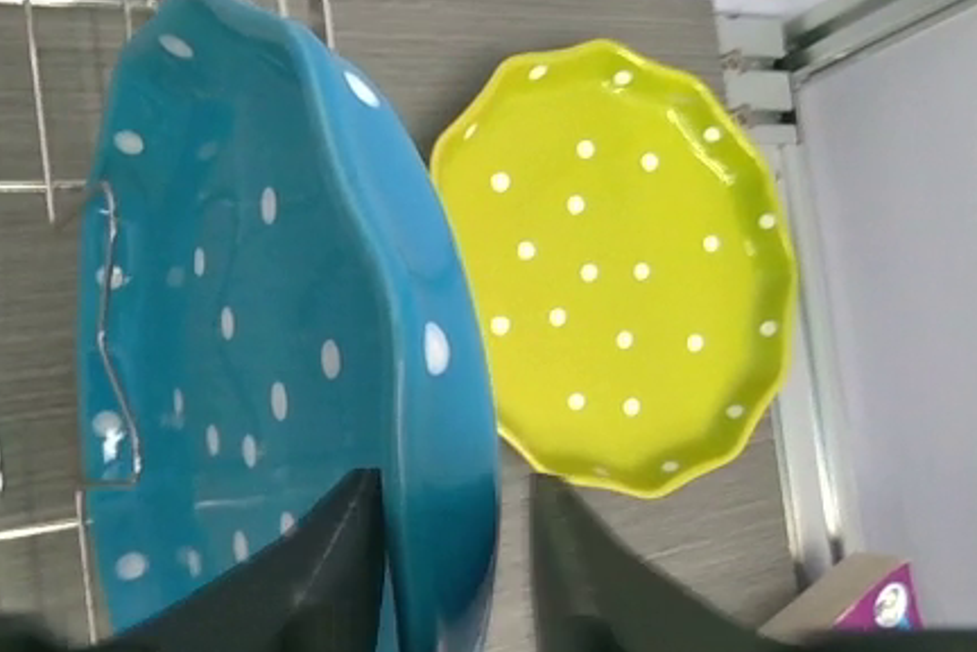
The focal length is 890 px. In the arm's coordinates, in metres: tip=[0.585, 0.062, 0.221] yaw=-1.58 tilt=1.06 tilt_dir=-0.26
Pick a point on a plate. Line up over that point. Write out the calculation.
Plate: at (614, 211)
Going straight down, the gripper lands at: (452, 488)
Gap right in the picture ≈ 0.155 m
Gap up in the picture ≈ 0.127 m
Picture right, in the arm's axes = (cos(yaw), sin(yaw)) = (cos(-1.58), sin(-1.58)) = (-0.009, -1.000)
Picture up, in the arm's axes = (-sin(yaw), cos(yaw)) = (1.000, -0.009)
Move = gap right × picture right + gap up × picture up = 0.155 × (-0.009, -1.000) + 0.127 × (1.000, -0.009) = (0.126, -0.156) m
New position = tip + move = (0.585, 0.062) + (0.126, -0.156) = (0.711, -0.094) m
Length of the move = √(0.126² + (-0.156)²) = 0.201 m
Lined up already (within 0.02 m)? 0.201 ≥ 0.02, so no
